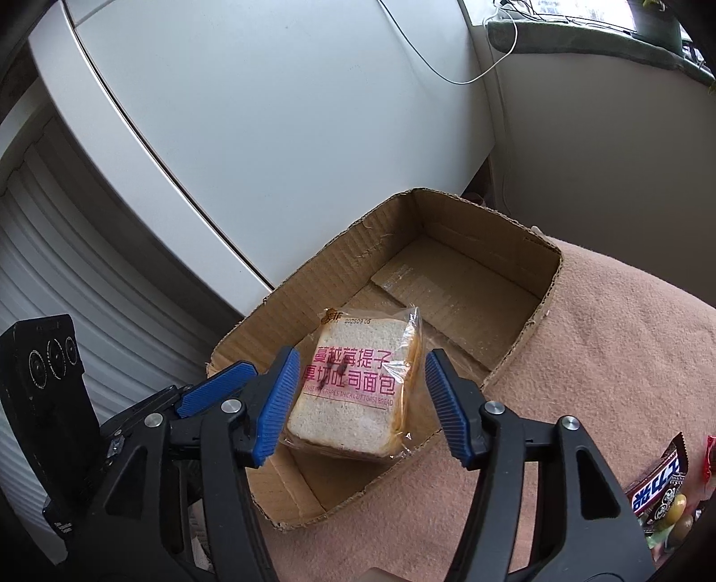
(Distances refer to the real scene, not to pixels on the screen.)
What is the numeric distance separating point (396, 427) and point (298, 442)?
72mm

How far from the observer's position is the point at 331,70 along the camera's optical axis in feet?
0.753

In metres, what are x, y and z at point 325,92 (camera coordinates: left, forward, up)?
(0.036, 0.237, 0.198)

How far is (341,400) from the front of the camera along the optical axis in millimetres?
176

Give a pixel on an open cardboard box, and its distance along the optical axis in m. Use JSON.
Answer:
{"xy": [514, 349], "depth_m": 0.131}

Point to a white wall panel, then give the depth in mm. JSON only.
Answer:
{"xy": [268, 134], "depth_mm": 215}

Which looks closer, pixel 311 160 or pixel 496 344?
pixel 496 344

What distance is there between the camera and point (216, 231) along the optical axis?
21.3cm

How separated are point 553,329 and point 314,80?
317 millimetres

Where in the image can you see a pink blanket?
(603, 335)

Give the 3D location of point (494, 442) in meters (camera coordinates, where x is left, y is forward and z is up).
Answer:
(-0.036, 0.059, -0.043)

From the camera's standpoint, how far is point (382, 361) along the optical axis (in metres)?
0.172

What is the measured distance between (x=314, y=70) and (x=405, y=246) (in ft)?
0.695

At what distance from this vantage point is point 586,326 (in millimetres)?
163

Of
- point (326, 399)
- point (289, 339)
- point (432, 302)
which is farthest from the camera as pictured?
point (289, 339)

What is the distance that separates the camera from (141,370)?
293 millimetres

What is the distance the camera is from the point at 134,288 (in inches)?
10.37

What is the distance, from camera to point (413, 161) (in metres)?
0.374

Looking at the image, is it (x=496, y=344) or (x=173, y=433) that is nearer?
(x=173, y=433)

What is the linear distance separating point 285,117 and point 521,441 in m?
0.282
